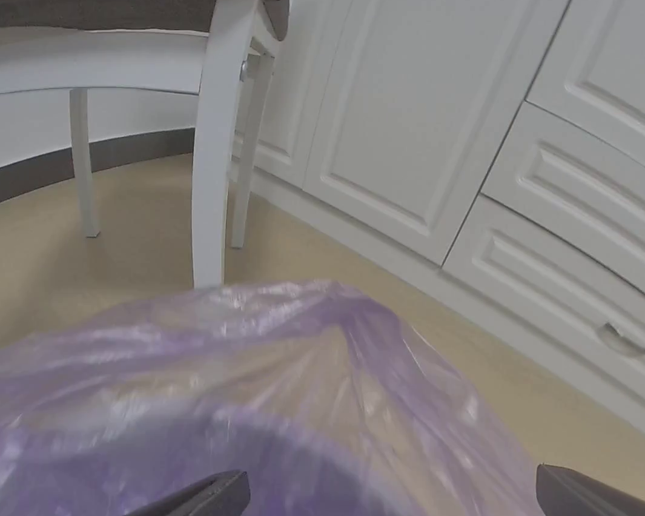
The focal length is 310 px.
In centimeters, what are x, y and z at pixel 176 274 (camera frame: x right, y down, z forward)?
(-27.6, 2.4, 58.2)

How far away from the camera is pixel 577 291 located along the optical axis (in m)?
0.456

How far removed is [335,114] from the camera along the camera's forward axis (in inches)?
27.02

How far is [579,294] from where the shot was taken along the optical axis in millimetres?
454

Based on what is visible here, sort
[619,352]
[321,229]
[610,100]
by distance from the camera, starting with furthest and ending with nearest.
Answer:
[321,229] → [619,352] → [610,100]

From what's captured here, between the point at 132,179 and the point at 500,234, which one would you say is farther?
the point at 132,179

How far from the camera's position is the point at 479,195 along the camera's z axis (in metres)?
0.538

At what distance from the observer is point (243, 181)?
0.611 meters

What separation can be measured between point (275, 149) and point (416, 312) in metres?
0.550

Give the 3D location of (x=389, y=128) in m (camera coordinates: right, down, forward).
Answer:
(0.127, -0.266, 0.617)

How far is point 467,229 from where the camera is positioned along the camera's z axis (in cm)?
57.3

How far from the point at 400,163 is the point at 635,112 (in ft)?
1.435

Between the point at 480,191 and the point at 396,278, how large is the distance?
28.1cm

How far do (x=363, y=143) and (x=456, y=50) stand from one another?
0.264 meters

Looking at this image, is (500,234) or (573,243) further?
(500,234)

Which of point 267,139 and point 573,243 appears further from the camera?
point 267,139

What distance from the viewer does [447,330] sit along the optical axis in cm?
59.3

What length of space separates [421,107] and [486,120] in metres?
0.129

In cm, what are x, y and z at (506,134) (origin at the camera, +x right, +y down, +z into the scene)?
(30.6, -22.8, 47.6)

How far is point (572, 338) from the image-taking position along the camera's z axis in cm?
48.1

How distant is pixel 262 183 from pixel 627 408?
1.089 metres

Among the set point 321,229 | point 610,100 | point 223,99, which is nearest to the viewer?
point 223,99

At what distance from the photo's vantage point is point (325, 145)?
0.728 metres
